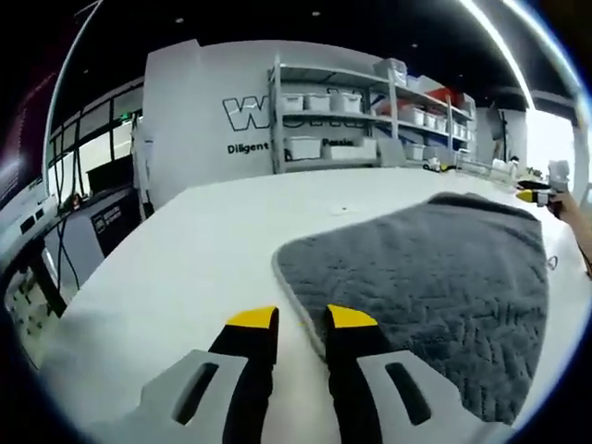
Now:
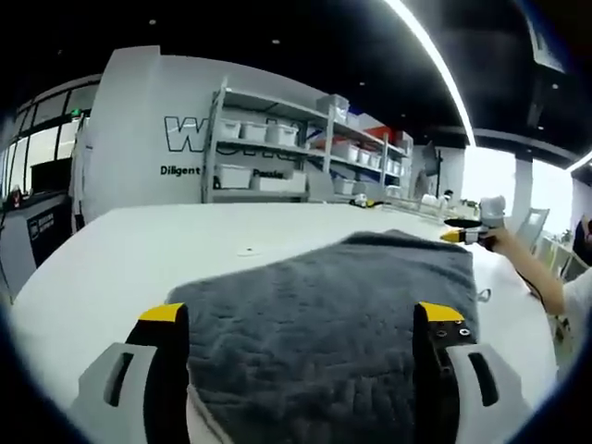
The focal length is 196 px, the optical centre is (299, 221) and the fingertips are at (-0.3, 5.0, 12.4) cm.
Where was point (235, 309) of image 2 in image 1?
[347, 260]
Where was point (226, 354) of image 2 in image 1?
[350, 299]
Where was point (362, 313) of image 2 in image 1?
[458, 264]
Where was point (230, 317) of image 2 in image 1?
[345, 268]
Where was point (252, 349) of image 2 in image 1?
[372, 294]
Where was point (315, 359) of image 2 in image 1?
[426, 303]
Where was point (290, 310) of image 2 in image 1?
[398, 260]
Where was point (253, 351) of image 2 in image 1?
[373, 296]
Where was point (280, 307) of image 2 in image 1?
[388, 258]
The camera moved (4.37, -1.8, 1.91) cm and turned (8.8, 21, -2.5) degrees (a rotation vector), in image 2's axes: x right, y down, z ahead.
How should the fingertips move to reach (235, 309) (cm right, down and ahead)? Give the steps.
In image 1: (347, 260)
Lens distortion: too large to triangulate
Depth ~ 19.2 cm
Right of the camera ~ -7.1 cm
Down from the camera ~ 9.7 cm
Offset = (right, down, depth) - fingertips = (-7.1, 9.7, 19.2) - (-0.3, 5.0, 12.4) = (-6.8, 4.7, 6.8) cm
Between the fingers? no
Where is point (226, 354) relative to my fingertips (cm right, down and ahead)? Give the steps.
In image 1: (350, 299)
Lens distortion: too large to triangulate
Depth ~ 13.0 cm
Right of the camera ~ -6.2 cm
Down from the camera ~ 11.4 cm
Offset = (right, down, depth) - fingertips = (-6.2, 11.4, 13.0) - (-0.3, 5.0, 12.4) = (-5.9, 6.4, 0.6) cm
Between the fingers? no
